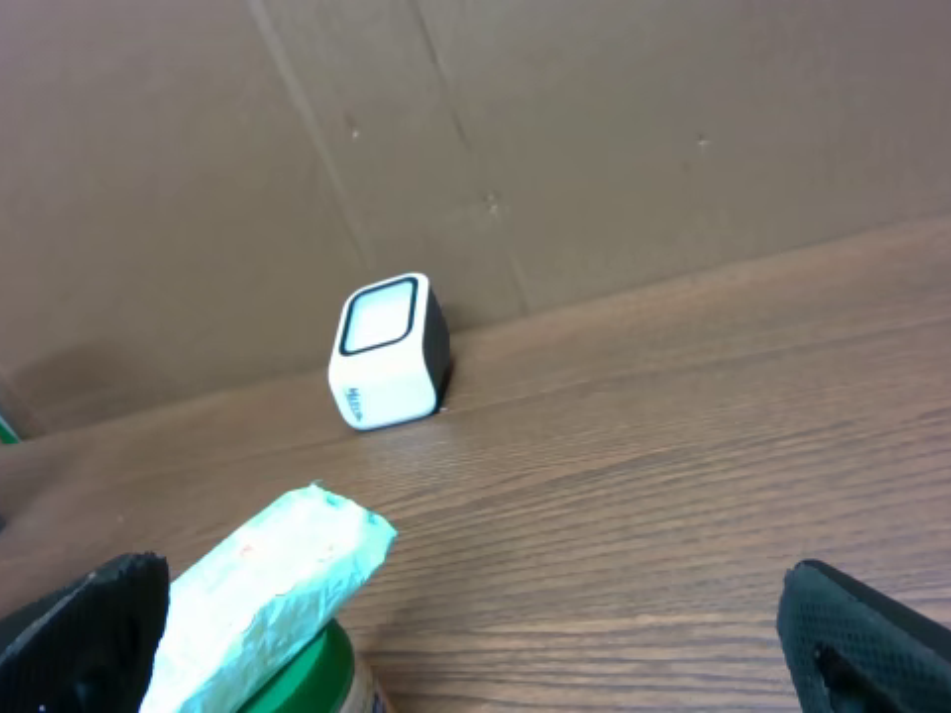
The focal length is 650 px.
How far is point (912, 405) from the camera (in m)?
0.349
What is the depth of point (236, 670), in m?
0.215
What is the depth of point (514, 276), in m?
0.639
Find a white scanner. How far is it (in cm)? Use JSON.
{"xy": [387, 349], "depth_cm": 53.0}
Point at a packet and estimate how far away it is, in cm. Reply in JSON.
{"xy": [274, 585], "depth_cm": 23.1}
